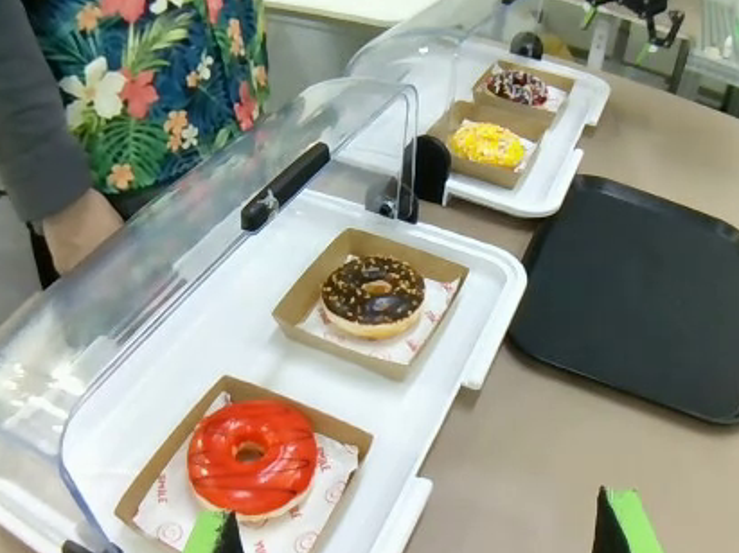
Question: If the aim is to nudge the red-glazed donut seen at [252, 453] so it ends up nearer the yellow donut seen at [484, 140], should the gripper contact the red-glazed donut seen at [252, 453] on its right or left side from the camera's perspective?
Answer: Left

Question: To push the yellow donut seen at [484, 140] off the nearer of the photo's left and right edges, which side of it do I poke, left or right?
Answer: Left

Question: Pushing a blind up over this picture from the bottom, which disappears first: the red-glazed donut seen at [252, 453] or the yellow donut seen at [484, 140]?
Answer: The red-glazed donut

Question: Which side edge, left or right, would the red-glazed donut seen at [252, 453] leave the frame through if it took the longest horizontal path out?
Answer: Right

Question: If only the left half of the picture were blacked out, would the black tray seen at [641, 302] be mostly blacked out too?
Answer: No

